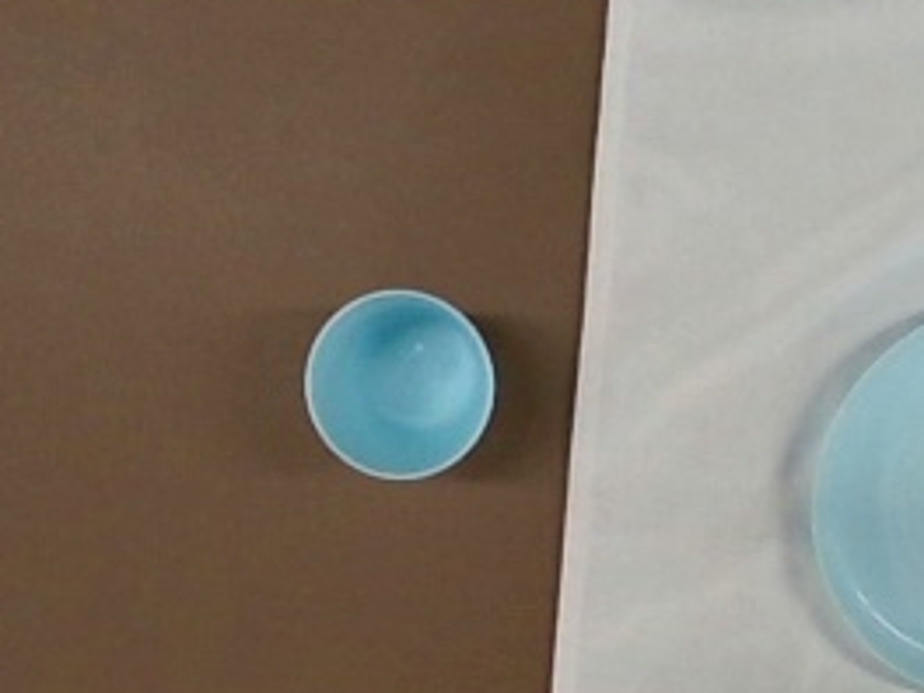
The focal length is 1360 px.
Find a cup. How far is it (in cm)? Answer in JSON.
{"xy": [400, 379], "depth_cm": 63.1}
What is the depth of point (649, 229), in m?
0.62
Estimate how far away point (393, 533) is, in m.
0.65
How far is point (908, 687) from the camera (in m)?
0.65
